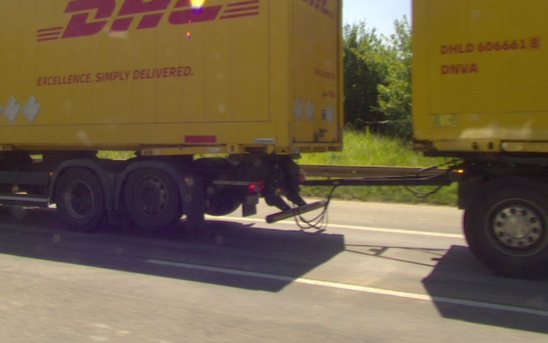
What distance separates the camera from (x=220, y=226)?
32.7 ft

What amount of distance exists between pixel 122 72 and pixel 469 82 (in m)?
4.69

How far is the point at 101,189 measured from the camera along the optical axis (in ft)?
28.6

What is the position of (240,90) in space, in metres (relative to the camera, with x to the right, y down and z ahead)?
(-0.46, -1.03, 7.76)

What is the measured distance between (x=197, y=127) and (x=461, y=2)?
3547mm

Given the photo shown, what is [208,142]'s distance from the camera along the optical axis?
796 cm

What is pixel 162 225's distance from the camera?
27.3ft

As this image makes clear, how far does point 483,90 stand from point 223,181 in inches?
150

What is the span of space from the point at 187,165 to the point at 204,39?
1.80 meters

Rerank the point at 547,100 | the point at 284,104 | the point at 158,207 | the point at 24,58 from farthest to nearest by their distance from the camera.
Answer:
the point at 24,58 > the point at 158,207 > the point at 284,104 > the point at 547,100

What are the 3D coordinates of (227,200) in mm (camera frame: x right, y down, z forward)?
(-833, 497, 10306)

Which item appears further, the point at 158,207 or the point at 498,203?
the point at 158,207

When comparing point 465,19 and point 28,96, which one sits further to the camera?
point 28,96

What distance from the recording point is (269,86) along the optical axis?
298 inches

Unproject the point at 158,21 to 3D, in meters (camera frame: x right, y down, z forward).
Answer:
(-1.67, -2.09, 8.15)

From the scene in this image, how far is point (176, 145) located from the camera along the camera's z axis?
826 centimetres

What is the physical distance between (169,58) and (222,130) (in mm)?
1306

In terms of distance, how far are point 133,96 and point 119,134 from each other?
1.98 feet

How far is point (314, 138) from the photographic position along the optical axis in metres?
8.26

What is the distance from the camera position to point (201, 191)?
821cm

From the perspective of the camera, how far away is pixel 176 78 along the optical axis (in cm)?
811

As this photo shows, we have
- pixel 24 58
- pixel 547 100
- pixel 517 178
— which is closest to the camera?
pixel 547 100

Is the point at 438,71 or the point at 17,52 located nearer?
the point at 438,71
